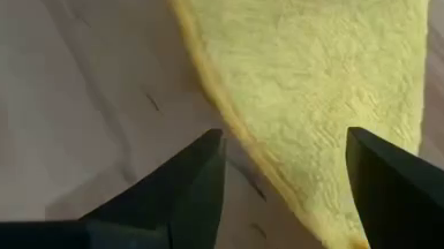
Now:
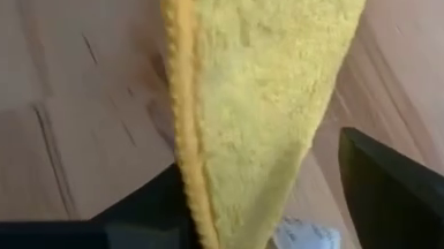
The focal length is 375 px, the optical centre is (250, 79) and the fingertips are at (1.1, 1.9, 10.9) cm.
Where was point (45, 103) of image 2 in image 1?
[129, 161]
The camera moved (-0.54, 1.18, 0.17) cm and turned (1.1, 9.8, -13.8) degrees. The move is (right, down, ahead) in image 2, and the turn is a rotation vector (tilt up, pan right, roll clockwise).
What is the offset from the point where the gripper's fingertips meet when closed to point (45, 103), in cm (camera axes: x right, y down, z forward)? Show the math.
Same point in image 1: (129, 161)
Lens distortion: small
Corrected for the turn = (129, 161) rotated by (-1.1, -9.8, 13.8) degrees = (34, 133)
Shift in y = 133 - 103 = 30 px
Pixels from centre = 133 - 79 = 54 px
Depth = (focal length * move down - pixels from centre * move ahead) / shift = (375 * 1.18 - 54 * 0.17) / 30 = (442.5 - 9.18) / 30 = 433.32 / 30 = 14.4 cm
Right of the camera = (x - centre x) * depth / focal length = (45 - 250) * 14.4 / 375 = -7.9 cm
Down from the camera = (y - centre y) * depth / focal length = (103 - 79) * 14.4 / 375 = 0.9 cm
From the fingertips = (right, down, depth) - fingertips = (-7.9, 0.9, 14.4) - (1.1, 1.9, 10.9) = (-9.0, -1.0, 3.5) cm
Between the fingers? no
